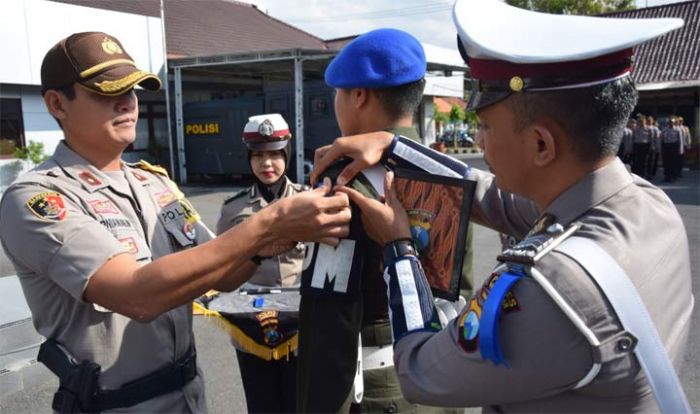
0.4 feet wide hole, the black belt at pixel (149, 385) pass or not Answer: yes
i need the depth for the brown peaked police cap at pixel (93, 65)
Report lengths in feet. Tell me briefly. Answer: Depth: 6 feet.
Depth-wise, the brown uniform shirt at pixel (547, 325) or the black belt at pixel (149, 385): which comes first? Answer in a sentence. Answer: The brown uniform shirt is closest.
